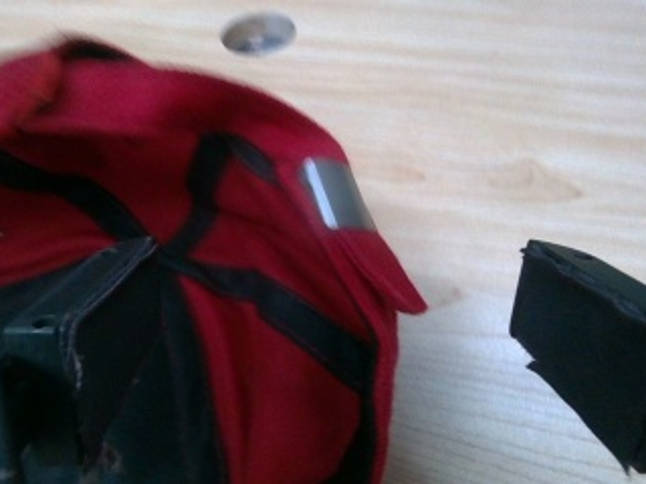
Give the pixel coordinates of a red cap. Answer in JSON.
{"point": [269, 333]}
